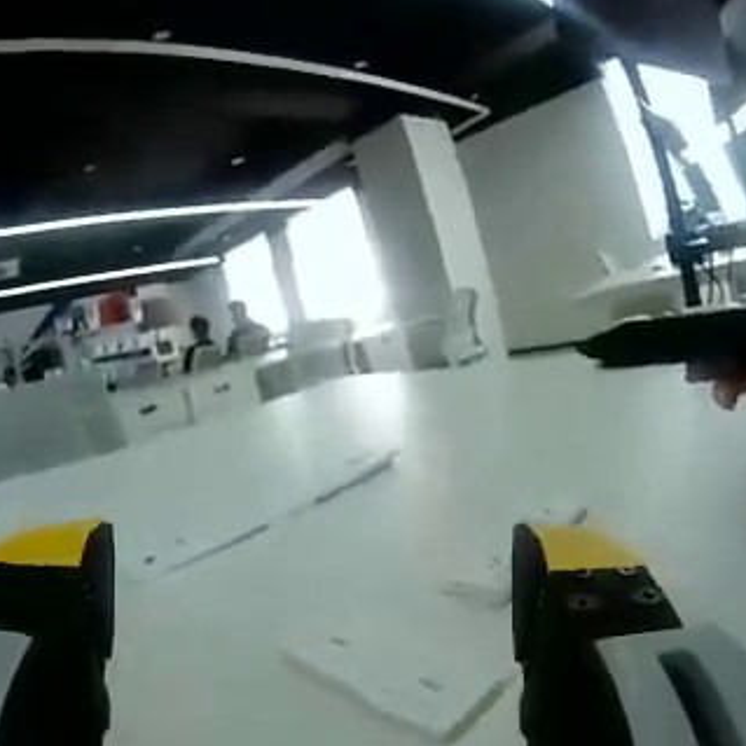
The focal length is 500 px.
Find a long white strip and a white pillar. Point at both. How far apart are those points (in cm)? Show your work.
Long white strip: pixel (181, 265), depth ≈ 551.8 cm
White pillar: pixel (415, 190), depth ≈ 438.5 cm
Difference in the image plane ≈ 250.8 cm
Depth difference = 551.8 - 438.5 = 113.3 cm
Straight-line distance = √(difference in the image plane² + depth difference²) = √(250.8² + 113.3²) = 275.2 cm
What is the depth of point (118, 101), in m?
3.04
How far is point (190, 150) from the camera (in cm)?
409.3
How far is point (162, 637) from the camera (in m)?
0.26
